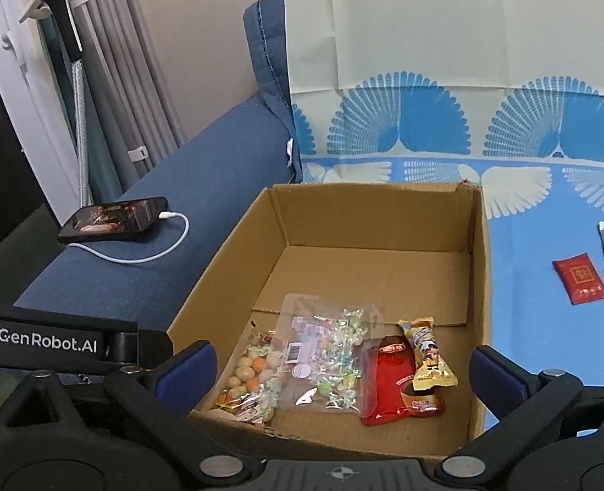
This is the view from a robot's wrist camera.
> Could you check if the spot at [81, 125] is closer to the camera than 0.6 m? Write 1 for yes and 0 for no.
0
> The spot at [559, 240] or the spot at [70, 158], which one's closer?
the spot at [559, 240]
> I'd like the distance from the camera to the spot at [592, 296]. I need it in metres.
0.413 m
